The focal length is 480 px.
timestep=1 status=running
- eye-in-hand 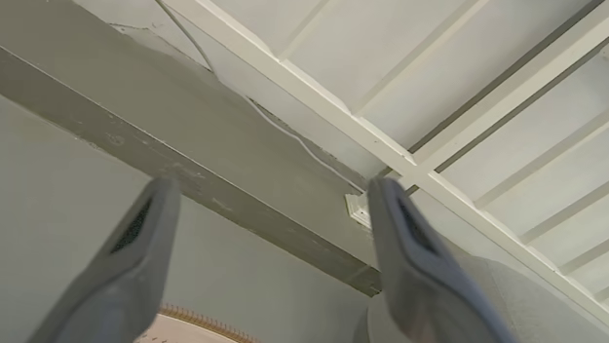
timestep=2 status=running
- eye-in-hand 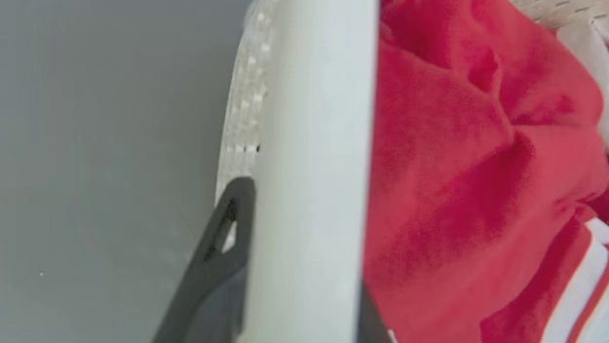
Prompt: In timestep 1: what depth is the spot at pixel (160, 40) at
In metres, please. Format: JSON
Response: {"value_m": 0.972}

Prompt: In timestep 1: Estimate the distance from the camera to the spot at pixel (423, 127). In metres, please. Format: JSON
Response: {"value_m": 1.213}

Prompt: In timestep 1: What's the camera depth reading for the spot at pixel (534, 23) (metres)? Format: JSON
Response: {"value_m": 1.071}

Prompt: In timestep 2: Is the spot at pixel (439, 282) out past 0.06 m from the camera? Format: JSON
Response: {"value": true}

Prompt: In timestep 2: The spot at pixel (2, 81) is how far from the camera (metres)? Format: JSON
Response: {"value_m": 0.169}

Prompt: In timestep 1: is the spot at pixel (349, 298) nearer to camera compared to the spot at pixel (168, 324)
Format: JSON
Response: {"value": false}

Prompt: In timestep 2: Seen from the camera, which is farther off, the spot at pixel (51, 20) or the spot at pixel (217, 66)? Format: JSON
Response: {"value": "spot at pixel (217, 66)"}

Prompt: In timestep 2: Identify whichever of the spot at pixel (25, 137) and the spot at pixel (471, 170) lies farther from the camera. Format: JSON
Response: {"value": "spot at pixel (25, 137)"}

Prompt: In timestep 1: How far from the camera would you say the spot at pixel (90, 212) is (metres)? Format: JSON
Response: {"value_m": 0.654}

